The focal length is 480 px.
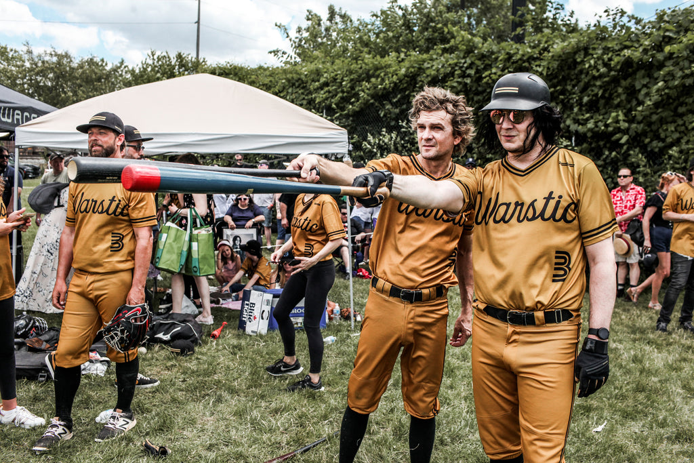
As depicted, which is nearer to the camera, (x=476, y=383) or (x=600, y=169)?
(x=476, y=383)

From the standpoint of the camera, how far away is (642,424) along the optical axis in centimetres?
385

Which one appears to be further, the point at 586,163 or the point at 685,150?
the point at 685,150

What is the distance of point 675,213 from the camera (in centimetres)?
613

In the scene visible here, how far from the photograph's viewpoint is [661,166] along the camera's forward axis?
27.2 feet

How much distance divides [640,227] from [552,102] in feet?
9.14

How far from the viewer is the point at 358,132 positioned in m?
11.8

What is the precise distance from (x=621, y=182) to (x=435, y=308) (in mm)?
6774

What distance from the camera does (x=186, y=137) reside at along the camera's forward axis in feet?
21.7

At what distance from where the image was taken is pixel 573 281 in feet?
7.06

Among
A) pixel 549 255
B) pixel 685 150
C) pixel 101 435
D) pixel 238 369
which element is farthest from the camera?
pixel 685 150

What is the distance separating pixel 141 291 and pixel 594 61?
8.40 meters

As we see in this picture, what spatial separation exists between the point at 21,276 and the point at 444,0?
65.8ft

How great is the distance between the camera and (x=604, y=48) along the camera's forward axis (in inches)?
331

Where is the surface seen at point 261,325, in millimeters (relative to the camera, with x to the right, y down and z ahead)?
(-1089, 1197, 6062)

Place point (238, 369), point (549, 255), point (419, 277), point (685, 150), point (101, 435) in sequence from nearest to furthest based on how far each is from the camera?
point (549, 255)
point (419, 277)
point (101, 435)
point (238, 369)
point (685, 150)

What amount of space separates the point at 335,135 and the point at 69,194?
3939 mm

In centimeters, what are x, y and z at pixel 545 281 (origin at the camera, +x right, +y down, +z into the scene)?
(89, 22, 214)

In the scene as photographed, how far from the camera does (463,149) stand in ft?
9.45

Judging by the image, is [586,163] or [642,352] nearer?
[586,163]

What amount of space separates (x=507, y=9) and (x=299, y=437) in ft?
95.0

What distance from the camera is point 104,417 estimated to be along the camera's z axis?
3752 mm

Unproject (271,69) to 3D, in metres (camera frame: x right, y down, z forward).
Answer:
(-2.30, -4.92, 14.50)
